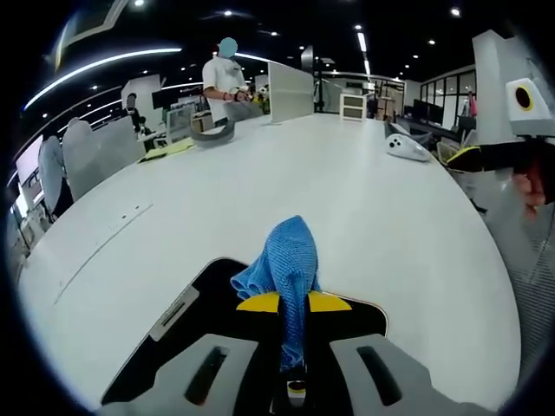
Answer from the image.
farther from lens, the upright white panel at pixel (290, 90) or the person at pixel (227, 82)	person
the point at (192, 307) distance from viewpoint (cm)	11.8
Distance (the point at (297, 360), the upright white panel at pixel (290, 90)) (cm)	122.3
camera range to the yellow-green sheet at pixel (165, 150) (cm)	63.7
